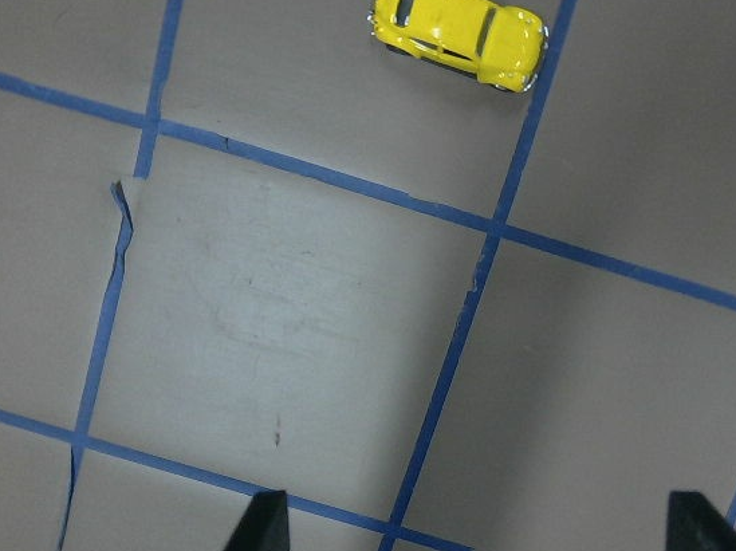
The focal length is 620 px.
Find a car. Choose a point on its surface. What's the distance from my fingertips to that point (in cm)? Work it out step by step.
Where the fingertips would meet: pixel (472, 506), depth ~ 16.0 cm
Car: pixel (425, 19), depth ~ 37.3 cm
Forward = object depth - fingertip depth = 37.3 - 16.0 = 21.3 cm
Right of the fingertips ~ -1.2 cm
Down from the fingertips ~ -21.6 cm
Total distance = sqrt(forward**2 + right**2 + down**2) = sqrt(21.3**2 + (-1.2)**2 + (-21.6)**2) = 30.4 cm
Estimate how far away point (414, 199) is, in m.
0.427
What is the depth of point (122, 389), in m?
0.453
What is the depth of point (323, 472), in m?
0.466
